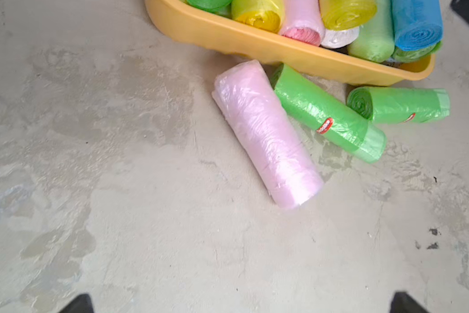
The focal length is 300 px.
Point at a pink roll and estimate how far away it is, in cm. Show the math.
Location: (244, 95)
Edge pixels: (230, 69), (302, 203)
Size in pixels = sqrt((302 - 230)**2 + (203 - 69)**2) = 152 px
Real size ~ 13.2 cm
Distance = focal length * real size / size in pixels = 300 * 13.2 / 152 = 26.1 cm
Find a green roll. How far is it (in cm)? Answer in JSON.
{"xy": [310, 105], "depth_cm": 30.8}
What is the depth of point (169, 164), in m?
0.27
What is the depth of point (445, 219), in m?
0.40
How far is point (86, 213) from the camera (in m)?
0.24
